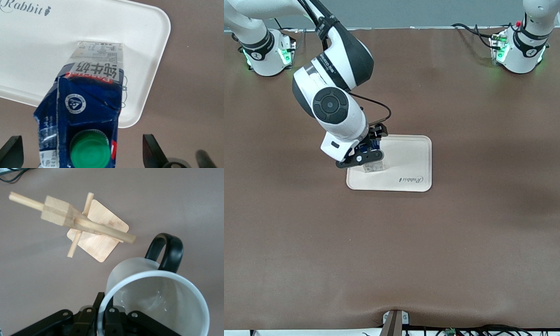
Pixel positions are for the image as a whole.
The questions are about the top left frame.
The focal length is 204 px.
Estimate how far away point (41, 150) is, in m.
0.156
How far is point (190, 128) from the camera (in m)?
0.371
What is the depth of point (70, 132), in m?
0.155
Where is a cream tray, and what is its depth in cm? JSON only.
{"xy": [21, 52], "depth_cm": 36.0}
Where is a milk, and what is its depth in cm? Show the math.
Location: (85, 116)
Edge pixels: (38, 106), (119, 114)
Apparent size = √((119 - 38)² + (114 - 106)²) = 81 px
True size ≈ 6.5 cm
Distance = focal length × true size / apparent size = 204 × 6.5 / 81 = 16.4 cm
